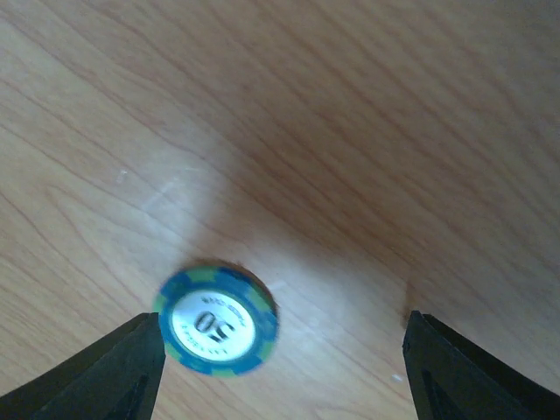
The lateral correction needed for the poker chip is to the left.
